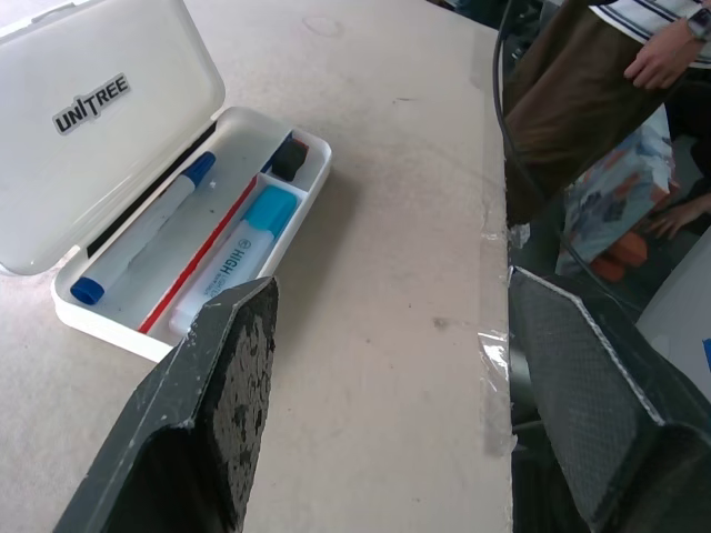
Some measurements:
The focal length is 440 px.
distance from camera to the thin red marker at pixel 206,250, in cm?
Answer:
About 24.2 cm
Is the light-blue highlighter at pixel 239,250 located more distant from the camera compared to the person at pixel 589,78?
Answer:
No
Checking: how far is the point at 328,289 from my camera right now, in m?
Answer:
About 0.254 m
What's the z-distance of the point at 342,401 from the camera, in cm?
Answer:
About 21.2 cm
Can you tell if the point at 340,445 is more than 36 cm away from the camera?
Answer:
No
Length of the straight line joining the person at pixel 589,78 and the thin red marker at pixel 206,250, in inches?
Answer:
About 38.7 in
